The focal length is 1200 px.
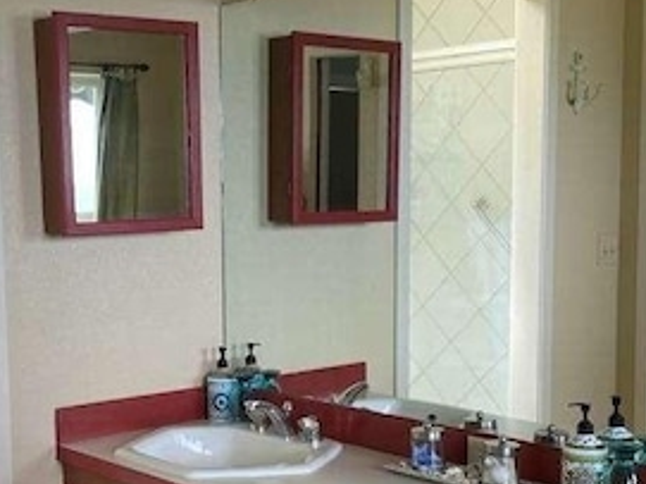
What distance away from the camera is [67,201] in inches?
110

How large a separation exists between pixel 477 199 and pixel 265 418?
2.48 ft

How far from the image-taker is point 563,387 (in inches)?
97.2

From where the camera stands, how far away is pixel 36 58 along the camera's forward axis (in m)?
2.81

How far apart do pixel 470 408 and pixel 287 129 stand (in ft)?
2.98

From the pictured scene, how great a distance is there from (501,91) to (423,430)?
75cm

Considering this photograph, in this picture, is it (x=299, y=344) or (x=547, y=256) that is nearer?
(x=547, y=256)

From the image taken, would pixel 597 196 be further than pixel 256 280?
No

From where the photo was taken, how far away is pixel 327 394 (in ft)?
9.83

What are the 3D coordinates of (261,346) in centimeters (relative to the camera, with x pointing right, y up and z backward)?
(-16, -28, -317)

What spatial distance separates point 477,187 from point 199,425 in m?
0.93

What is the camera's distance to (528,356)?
256 cm

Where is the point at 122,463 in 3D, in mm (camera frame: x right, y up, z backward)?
(-455, -504, -2668)

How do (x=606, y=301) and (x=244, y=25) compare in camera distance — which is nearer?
(x=606, y=301)

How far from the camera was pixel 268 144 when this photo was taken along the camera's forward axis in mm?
3161

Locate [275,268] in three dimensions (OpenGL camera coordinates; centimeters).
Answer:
(-13, -7, -315)

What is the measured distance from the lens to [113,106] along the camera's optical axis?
293 cm

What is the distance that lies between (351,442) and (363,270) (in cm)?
43

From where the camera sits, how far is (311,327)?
121 inches

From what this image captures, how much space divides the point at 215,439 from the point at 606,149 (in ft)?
3.88

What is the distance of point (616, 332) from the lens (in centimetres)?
241
